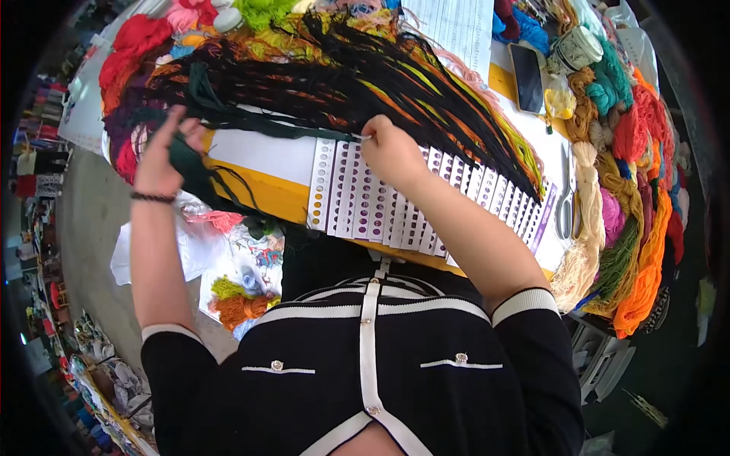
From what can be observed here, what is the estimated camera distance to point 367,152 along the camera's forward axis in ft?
1.053

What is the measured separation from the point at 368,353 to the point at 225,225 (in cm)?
96.1

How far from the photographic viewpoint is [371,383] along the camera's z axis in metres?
0.187

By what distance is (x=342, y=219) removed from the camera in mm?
387

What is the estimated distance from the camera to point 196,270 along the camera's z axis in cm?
81.6

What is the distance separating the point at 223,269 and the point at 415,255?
1076mm

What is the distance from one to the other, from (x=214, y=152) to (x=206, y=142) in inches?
1.35

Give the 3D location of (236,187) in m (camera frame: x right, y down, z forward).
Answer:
(-0.228, -0.078, 0.385)

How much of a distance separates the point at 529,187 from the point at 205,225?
1134 millimetres

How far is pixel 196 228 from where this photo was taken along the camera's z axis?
0.819 meters

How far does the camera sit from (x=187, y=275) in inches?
30.19

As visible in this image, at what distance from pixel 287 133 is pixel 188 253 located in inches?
28.50

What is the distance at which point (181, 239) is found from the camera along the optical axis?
2.348ft

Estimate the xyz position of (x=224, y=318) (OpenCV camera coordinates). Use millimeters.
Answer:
(-756, 493, 1084)

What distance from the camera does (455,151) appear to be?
36.2 centimetres

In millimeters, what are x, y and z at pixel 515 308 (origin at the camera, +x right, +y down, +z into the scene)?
(175, 89, 216)

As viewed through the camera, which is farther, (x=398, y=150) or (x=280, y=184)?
(x=280, y=184)

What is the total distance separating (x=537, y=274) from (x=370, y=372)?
0.231m

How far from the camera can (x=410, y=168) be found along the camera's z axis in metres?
0.285
